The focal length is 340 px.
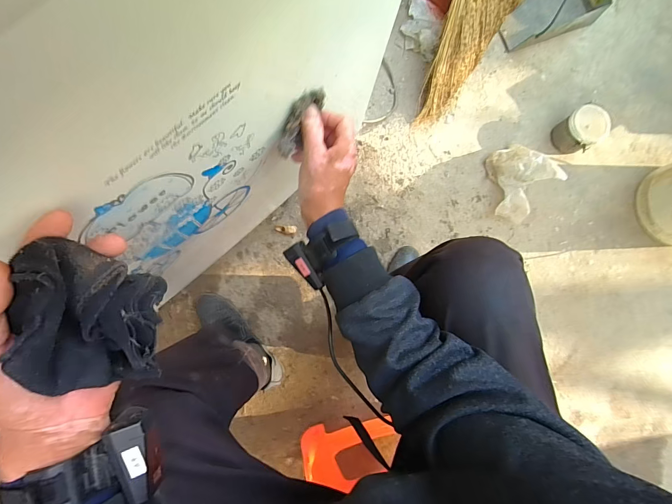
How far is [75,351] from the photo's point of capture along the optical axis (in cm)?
24.1

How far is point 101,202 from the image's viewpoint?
28.8 cm

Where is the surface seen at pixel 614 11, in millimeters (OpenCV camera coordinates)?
(865, -746, 1042)

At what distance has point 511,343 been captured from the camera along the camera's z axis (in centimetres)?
34.4

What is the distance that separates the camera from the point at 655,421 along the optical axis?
3.032ft

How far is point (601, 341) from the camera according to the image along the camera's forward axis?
95.9 cm

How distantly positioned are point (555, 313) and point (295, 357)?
685 millimetres

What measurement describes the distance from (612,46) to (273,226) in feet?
3.789

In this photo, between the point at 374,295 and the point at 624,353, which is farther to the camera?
the point at 624,353

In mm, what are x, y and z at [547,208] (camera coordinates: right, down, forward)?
(594, -123, 942)

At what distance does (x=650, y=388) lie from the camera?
95.6 cm

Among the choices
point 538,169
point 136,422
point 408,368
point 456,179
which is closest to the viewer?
point 136,422

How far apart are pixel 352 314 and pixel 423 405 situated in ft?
0.387

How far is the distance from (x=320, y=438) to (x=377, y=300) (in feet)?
1.893

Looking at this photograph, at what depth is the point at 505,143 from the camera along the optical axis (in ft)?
3.068

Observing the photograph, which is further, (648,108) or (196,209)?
(648,108)

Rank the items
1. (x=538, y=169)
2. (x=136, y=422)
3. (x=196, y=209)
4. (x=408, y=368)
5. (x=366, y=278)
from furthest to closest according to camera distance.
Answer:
1. (x=538, y=169)
2. (x=196, y=209)
3. (x=366, y=278)
4. (x=408, y=368)
5. (x=136, y=422)

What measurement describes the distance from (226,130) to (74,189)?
143 mm

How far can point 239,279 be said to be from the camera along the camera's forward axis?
2.886 ft

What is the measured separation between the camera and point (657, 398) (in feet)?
3.138

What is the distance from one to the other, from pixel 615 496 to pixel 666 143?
4.008 feet

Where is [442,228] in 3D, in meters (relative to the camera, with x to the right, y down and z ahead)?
(0.291, -0.065, 0.919)

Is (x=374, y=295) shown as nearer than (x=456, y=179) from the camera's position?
Yes
